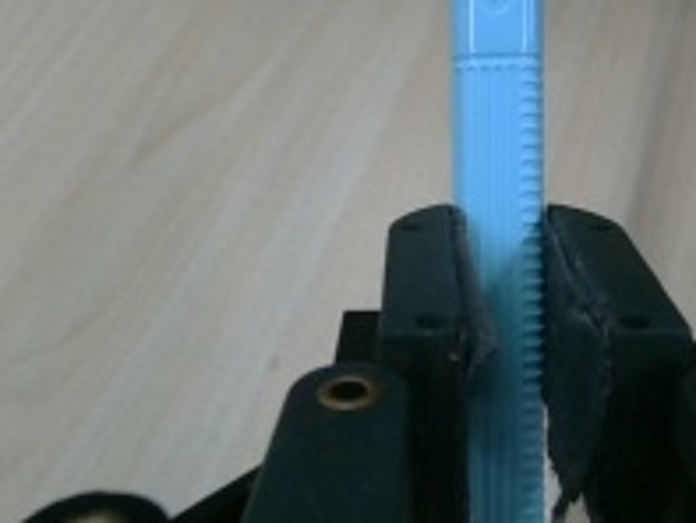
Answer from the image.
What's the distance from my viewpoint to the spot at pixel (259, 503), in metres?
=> ~0.058 m
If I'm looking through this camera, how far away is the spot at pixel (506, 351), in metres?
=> ~0.094 m
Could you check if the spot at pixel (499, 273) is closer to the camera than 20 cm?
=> yes
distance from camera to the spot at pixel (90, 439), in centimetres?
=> ~20.1 cm
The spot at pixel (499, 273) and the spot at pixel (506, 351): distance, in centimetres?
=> ~1.0 cm
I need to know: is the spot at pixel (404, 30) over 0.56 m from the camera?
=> no
